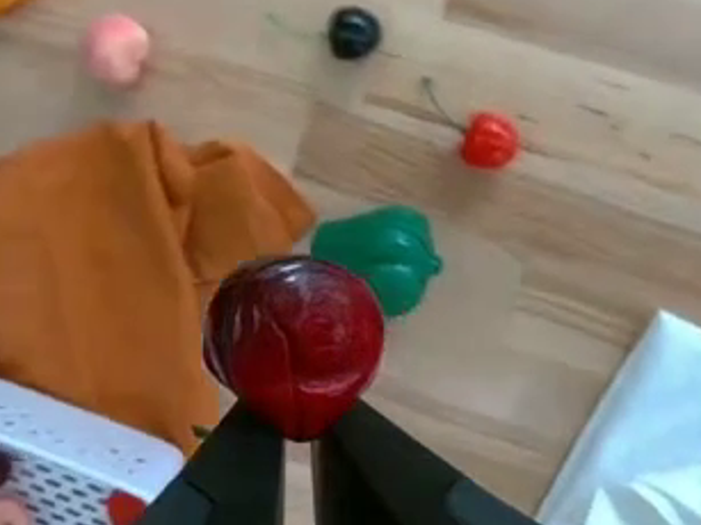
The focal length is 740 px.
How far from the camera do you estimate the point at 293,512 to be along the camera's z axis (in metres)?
0.097

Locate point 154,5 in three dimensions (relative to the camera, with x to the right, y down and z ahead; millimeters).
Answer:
(-97, -127, 358)

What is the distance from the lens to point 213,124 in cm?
35.9

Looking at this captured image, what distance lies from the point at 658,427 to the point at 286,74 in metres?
0.234

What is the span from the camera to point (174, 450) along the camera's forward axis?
0.344 meters

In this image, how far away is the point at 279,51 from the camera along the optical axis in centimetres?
35.9

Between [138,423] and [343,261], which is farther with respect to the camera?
[138,423]

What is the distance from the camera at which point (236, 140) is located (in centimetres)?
35.9

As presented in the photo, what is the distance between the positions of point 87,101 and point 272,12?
0.101 m

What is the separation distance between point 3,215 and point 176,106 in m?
0.100

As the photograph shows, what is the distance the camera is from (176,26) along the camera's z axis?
358mm

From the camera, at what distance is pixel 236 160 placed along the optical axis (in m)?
0.343

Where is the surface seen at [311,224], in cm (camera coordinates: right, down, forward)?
(-2.0, -1.8, 36.1)

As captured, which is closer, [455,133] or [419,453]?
[419,453]

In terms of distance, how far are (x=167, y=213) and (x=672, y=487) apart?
26.1cm

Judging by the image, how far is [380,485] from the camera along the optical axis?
0.073 meters

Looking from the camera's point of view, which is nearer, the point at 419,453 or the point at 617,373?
the point at 419,453
